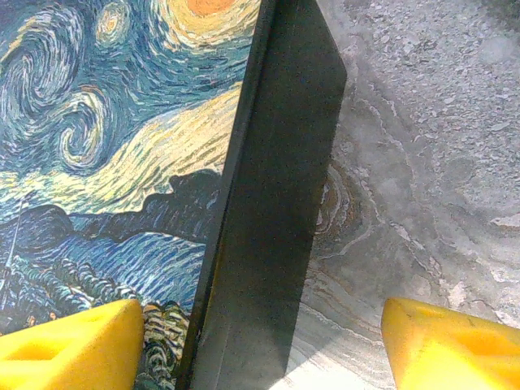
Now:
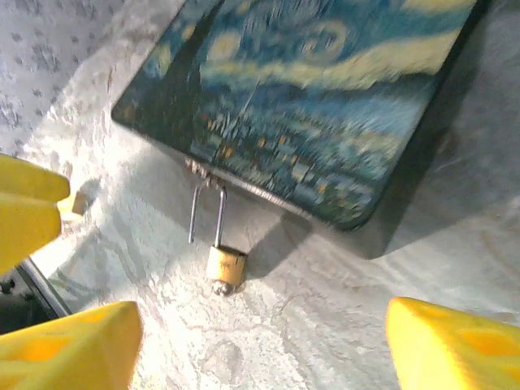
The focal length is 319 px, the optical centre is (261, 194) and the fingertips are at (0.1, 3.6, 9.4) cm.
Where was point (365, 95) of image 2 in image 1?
[138, 224]
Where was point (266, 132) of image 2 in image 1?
[36, 297]
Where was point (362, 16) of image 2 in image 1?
[117, 75]
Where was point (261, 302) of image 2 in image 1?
out of view
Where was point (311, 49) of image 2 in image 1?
[68, 143]
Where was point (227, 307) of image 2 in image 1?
out of view
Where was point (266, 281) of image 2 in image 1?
out of view
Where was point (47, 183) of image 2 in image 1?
out of view
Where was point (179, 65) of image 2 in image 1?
out of view
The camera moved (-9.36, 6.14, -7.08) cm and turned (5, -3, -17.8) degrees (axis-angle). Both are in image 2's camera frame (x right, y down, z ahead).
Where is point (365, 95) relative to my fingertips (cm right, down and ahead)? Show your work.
In image 1: (138, 224)
Lens distortion: small
Corrected for the turn = (138, 224) rotated by (-5, 3, 17.8) degrees = (148, 215)
Disparity in x = 148 - 365 = -217 px
Pixels from centre = 148 - 261 = -113 px
Depth = (focal length × move right - pixels from centre × move ahead) / disparity = (319 × (-9.36) - (-113) × (-7.08)) / (-217) = (-2985.84 - 800.04) / (-217) = -3785.88 / (-217) = 17.4 cm
Right of the camera = (x - centre x) × depth / focal length = (365 - 261) × 17.4 / 319 = 5.7 cm
Down from the camera = (y - centre y) × depth / focal length = (95 - 194) × 17.4 / 319 = -5.4 cm
From the fingertips = (right, down, depth) - fingertips = (5.7, -5.4, 17.4) - (0.1, 3.6, 9.4) = (5.6, -9.0, 8.0) cm
Is that point where the fingertips would close? no
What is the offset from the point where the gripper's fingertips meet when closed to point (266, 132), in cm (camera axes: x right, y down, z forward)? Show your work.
In image 1: (36, 297)
Lens distortion: small
Corrected for the turn = (36, 297) rotated by (-5, 3, 17.8) degrees = (31, 253)
Disparity in x = 31 - 266 = -235 px
Pixels from centre = 31 - 261 = -230 px
Depth = (focal length × move right - pixels from centre × move ahead) / disparity = (319 × (-9.36) - (-230) × (-7.08)) / (-235) = (-2985.84 - 1628.4) / (-235) = -4614.24 / (-235) = 19.6 cm
Right of the camera = (x - centre x) × depth / focal length = (266 - 261) × 19.6 / 319 = 0.3 cm
Down from the camera = (y - centre y) × depth / focal length = (132 - 194) × 19.6 / 319 = -3.8 cm
From the fingertips = (right, down, depth) - fingertips = (0.3, -3.8, 19.6) - (0.1, 3.6, 9.4) = (0.2, -7.4, 10.2) cm
Is that point where the fingertips would close? no
